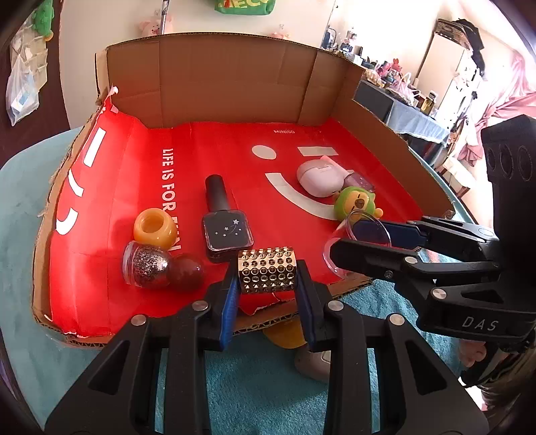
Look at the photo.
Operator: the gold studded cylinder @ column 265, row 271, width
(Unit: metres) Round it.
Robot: 0.03 metres
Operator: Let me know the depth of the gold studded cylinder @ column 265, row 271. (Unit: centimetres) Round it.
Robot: 10 centimetres
